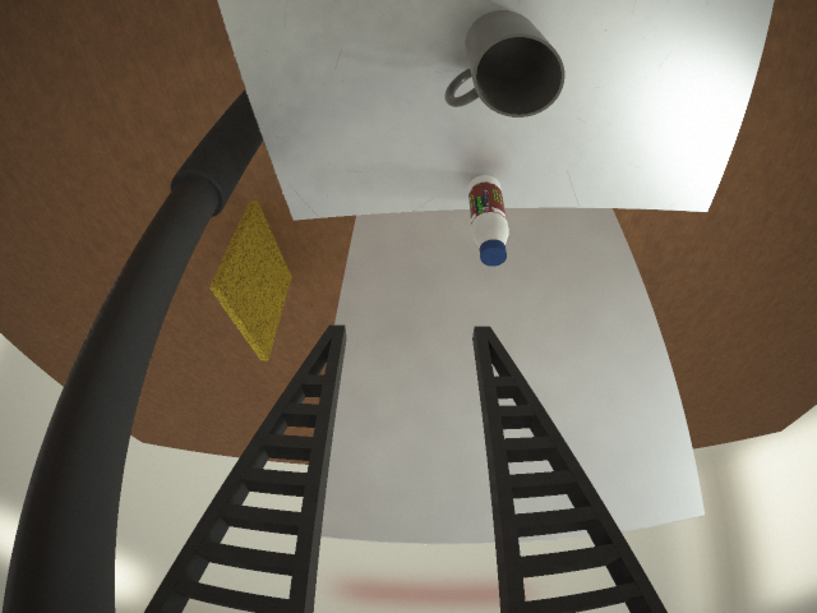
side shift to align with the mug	10.5 cm to the right
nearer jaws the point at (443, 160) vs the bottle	The bottle
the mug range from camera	39.1 cm
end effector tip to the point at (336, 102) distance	41.3 cm
